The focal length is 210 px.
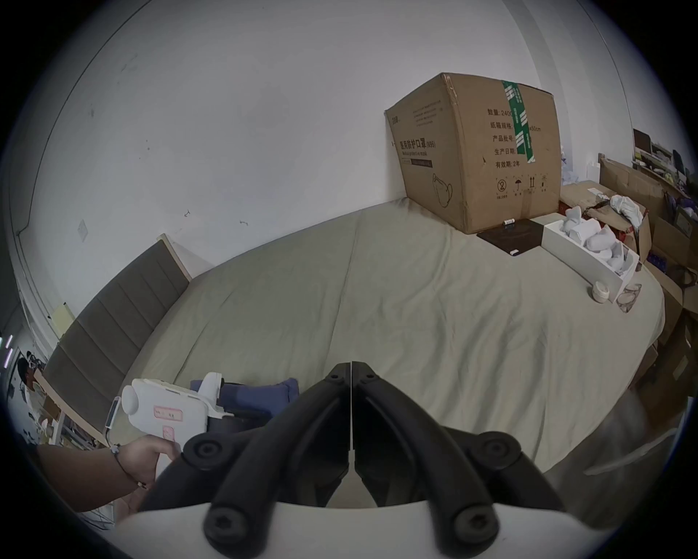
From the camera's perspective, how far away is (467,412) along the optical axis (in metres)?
0.212

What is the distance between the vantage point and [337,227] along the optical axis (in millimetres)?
942

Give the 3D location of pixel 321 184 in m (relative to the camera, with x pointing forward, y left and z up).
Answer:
(1.012, 0.147, 0.505)

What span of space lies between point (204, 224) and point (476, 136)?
138.2 centimetres

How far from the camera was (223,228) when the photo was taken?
106.5 cm

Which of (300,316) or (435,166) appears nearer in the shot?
(300,316)

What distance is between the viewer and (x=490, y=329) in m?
0.299

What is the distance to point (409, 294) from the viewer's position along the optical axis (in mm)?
441

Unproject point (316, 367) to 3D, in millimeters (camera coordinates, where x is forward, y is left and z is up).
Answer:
(354, 60, -161)

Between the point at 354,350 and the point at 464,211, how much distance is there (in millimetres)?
522

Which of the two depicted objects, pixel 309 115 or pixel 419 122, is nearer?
pixel 419 122

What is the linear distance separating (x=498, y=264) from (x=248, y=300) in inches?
29.27

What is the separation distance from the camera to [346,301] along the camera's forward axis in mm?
484

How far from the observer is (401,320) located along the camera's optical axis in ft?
1.275

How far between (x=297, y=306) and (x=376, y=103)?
41.29 inches

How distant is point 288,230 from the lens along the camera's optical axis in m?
1.127

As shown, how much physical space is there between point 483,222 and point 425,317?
16.72 inches

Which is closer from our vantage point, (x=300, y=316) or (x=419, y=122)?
(x=300, y=316)

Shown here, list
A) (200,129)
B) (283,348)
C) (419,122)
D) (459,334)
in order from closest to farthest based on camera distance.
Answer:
(459,334) → (283,348) → (419,122) → (200,129)

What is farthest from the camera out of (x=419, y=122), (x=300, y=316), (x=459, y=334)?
(x=419, y=122)

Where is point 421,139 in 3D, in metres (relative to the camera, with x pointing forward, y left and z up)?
(0.631, -0.272, 0.528)

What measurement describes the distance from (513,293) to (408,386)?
28.8 cm

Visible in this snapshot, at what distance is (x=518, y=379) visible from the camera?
0.692 feet
